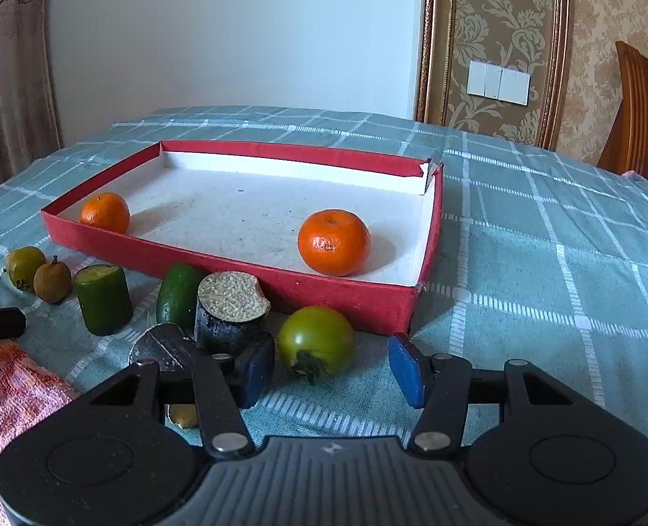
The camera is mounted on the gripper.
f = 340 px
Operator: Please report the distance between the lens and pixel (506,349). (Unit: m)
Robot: 0.169 m, roughly.
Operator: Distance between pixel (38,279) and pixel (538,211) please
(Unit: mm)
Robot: About 450 mm.
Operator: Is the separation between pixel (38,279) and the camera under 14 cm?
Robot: no
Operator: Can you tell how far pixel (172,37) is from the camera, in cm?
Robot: I'd say 78.3 cm.
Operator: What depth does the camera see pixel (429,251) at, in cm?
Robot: Roughly 18.9 cm from the viewpoint.
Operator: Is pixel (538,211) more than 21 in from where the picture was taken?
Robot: no
